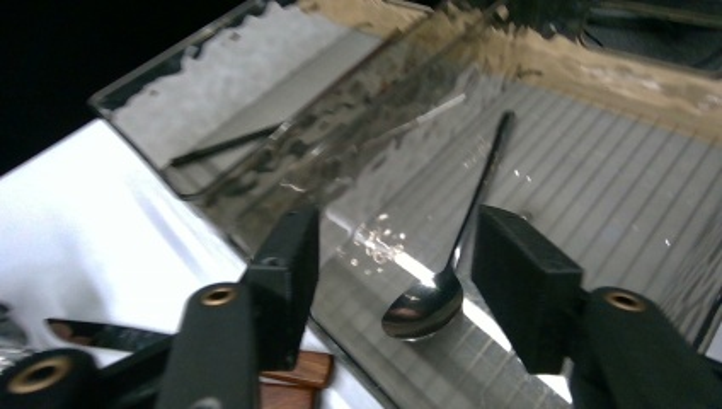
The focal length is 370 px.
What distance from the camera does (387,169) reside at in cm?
22.9

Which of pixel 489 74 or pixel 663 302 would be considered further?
pixel 489 74

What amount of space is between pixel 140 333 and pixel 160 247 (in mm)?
63

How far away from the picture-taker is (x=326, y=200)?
203mm

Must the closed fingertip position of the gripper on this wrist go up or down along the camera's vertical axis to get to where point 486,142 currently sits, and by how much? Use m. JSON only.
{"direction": "up", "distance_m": 0.050}

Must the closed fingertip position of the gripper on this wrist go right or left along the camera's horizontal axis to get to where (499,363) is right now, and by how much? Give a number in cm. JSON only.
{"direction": "right", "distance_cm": 5.7}

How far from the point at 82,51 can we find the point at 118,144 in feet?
0.47

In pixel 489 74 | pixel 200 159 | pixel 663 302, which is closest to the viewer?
pixel 663 302

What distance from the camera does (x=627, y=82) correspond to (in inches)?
9.72

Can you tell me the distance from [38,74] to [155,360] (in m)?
0.48

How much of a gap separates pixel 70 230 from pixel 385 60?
28.3 centimetres

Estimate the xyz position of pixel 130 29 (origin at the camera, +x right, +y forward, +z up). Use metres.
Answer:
(-0.270, 0.430, 0.205)

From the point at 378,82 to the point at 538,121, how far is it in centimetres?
12.0

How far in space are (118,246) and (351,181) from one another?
0.636 feet

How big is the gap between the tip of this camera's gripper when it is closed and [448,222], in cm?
12.3

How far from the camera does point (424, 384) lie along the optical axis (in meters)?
0.18

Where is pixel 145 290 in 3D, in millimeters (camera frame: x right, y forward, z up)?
(-144, 246, -57)

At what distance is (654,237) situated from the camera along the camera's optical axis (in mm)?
194

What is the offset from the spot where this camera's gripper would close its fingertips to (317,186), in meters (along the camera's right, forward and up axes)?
(-0.031, 0.080, 0.016)

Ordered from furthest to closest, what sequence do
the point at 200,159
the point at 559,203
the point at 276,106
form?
the point at 276,106, the point at 200,159, the point at 559,203

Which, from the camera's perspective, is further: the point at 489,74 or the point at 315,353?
the point at 489,74

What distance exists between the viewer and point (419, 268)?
0.21 metres

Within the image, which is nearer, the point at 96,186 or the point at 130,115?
the point at 130,115

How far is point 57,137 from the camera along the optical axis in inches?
16.46

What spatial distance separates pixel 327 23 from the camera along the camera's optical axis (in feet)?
1.21

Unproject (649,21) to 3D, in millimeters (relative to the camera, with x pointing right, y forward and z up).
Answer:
(175, 223, 111)

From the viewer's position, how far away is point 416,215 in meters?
0.23
